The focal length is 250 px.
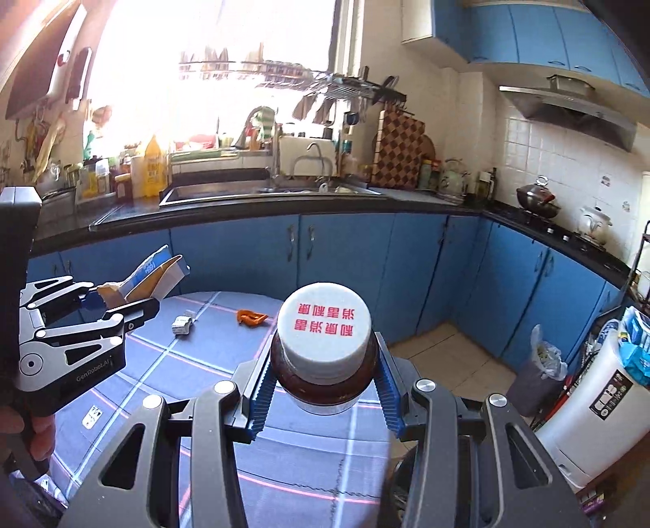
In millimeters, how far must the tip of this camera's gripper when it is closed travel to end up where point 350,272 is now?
787

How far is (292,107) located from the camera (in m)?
1.001

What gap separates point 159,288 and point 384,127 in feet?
4.232

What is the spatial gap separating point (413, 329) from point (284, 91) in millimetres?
1399

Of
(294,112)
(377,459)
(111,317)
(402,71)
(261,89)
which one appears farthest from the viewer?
(402,71)

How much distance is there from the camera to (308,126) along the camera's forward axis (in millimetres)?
1110

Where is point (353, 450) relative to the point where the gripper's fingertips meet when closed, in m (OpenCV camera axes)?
(0.036, 0.186, 0.133)

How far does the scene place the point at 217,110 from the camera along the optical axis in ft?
2.925

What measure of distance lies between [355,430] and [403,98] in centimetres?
165.0

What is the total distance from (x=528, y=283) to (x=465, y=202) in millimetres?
675

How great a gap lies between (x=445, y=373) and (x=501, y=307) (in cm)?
49.7

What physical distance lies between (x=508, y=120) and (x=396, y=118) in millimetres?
1069

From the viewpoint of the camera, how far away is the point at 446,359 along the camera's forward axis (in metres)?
1.228

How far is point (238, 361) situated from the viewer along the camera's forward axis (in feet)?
1.264

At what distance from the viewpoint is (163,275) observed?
0.175 meters

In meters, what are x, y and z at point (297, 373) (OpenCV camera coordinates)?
(-0.009, 0.033, 0.080)

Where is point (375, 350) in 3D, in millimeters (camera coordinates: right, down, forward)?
(21, 30, 97)

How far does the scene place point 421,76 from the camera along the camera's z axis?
1181 millimetres

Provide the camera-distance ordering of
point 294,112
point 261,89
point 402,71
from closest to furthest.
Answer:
point 261,89
point 294,112
point 402,71

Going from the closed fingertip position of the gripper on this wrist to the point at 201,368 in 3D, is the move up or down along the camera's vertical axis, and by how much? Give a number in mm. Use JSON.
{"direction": "down", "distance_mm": 115}

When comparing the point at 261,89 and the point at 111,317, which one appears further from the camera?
the point at 261,89

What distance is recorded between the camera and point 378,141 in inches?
44.69

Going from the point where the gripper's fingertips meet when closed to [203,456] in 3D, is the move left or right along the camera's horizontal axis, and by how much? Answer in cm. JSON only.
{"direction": "left", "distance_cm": 3.1}

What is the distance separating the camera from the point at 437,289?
49.91 inches

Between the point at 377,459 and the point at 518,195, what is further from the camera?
the point at 518,195

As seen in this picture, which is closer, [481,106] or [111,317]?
[111,317]

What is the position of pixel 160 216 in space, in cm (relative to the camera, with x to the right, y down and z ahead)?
(-42.2, -15.3, 52.8)
